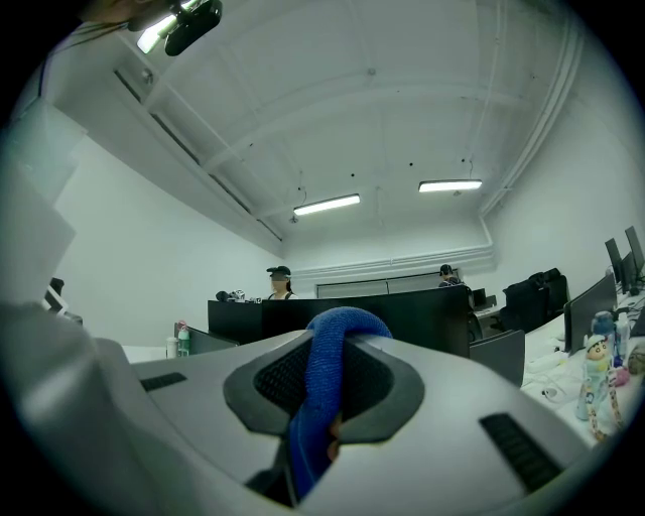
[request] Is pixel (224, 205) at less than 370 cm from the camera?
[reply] Yes.
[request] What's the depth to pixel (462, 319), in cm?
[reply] 28.6 cm.
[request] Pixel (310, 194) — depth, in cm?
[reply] Its depth is about 293.1 cm.
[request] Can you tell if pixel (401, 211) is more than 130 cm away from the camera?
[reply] Yes.
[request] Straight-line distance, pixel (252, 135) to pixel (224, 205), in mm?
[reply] ~1475 mm
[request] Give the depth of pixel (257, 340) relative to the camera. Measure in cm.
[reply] Maybe 78.5 cm.
